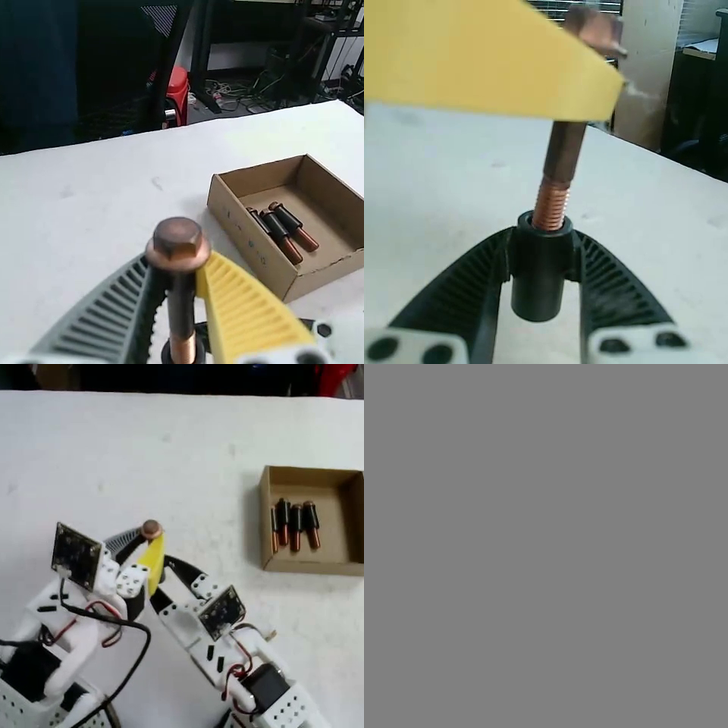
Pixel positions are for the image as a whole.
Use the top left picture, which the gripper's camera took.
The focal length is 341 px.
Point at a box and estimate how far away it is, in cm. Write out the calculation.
Pixel: (250, 228)
Opposite edges: (226, 172), (351, 272)
Apparent size = √((351 - 226)² + (272 - 172)²) = 160 px
Real size ≈ 17.3 cm
Distance from the camera = focal length × real size / apparent size = 341 × 17.3 / 160 = 36.9 cm
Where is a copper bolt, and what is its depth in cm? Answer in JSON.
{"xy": [178, 288], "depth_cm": 11.7}
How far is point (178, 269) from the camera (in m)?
0.111
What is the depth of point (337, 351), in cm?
13.2
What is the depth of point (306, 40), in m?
2.371
